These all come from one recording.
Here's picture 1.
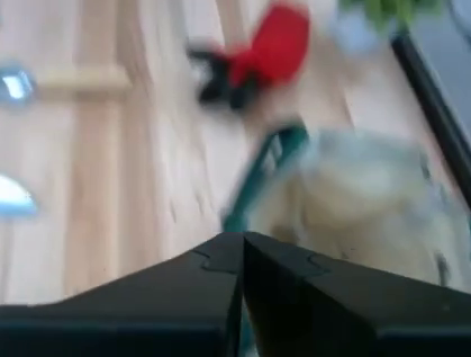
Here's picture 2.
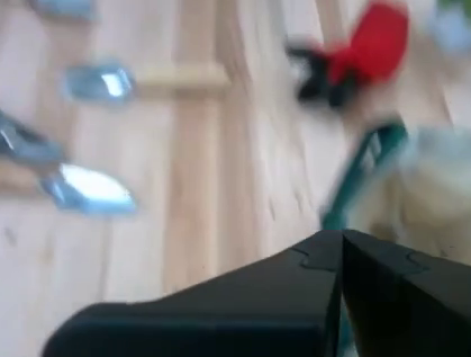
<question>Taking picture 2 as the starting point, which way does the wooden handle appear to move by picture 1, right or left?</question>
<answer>left</answer>
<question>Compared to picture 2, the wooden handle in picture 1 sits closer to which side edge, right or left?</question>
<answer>left</answer>
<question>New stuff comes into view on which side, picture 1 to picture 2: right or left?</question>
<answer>left</answer>
